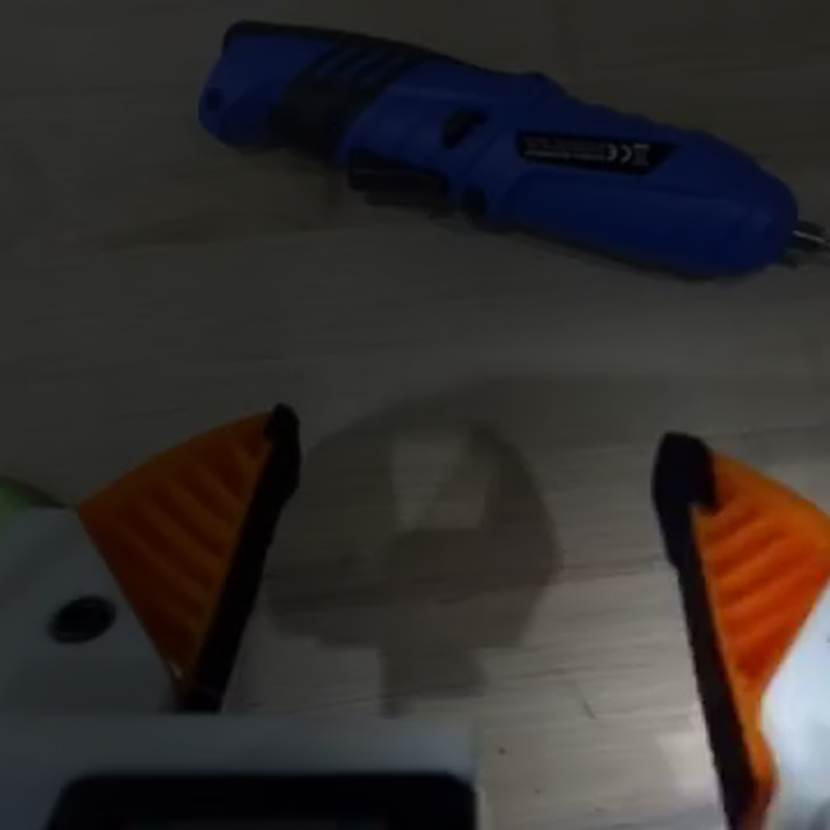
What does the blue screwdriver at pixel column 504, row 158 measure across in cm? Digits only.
5.1

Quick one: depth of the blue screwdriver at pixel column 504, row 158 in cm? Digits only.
27.5

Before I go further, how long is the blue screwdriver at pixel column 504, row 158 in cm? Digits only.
20.4

